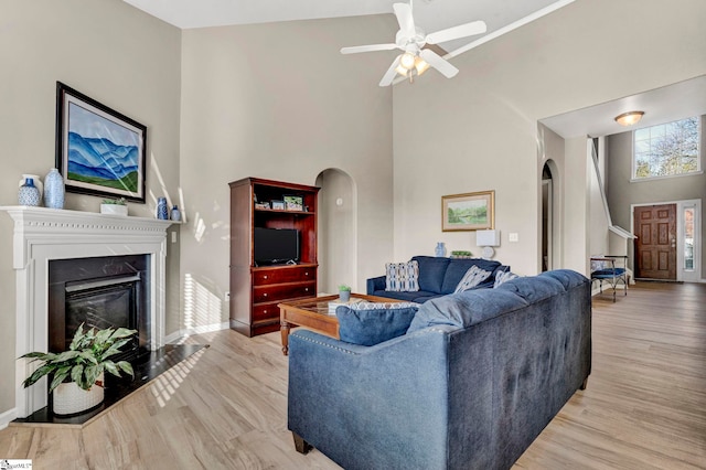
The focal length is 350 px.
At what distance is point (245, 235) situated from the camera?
4.18 metres

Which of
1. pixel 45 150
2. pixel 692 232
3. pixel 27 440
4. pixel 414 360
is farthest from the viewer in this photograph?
pixel 692 232

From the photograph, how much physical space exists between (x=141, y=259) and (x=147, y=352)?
36.4 inches

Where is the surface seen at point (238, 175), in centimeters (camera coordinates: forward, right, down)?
(456, -150, -78)

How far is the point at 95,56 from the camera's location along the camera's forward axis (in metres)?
3.00

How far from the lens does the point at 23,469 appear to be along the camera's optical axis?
5.68 feet

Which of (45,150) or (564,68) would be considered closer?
(45,150)

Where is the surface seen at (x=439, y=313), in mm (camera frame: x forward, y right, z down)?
(1360, 340, 310)

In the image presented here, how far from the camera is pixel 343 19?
18.3 feet

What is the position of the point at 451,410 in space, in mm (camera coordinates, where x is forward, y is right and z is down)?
(1232, 351, 626)

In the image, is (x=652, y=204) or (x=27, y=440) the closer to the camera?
(x=27, y=440)

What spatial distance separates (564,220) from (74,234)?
254 inches

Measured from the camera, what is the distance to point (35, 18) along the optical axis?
8.15 feet

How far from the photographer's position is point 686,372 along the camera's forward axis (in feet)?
9.63

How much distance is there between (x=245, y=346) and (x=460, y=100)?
4.94 meters

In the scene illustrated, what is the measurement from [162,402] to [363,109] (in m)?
5.20

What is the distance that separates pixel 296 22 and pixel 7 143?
4.04m

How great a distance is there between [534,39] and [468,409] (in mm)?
5426

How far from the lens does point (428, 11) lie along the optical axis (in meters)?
5.30

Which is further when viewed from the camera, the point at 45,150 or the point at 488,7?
the point at 488,7

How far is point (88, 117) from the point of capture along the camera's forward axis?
2.89 m

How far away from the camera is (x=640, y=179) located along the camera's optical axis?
942 cm

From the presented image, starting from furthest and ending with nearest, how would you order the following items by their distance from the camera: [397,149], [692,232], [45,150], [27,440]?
[692,232] > [397,149] > [45,150] > [27,440]
